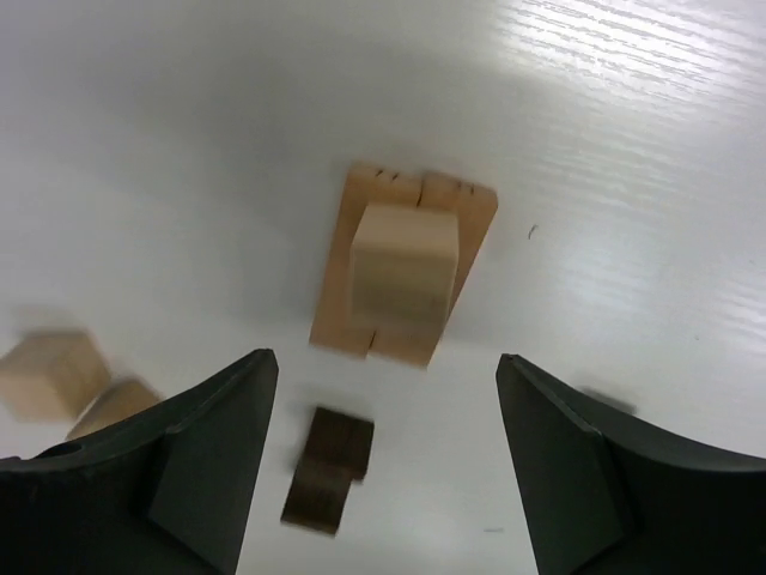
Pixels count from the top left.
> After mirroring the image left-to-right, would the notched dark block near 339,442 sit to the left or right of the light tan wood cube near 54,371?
Left
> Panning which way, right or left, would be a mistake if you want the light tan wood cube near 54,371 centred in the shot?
Right
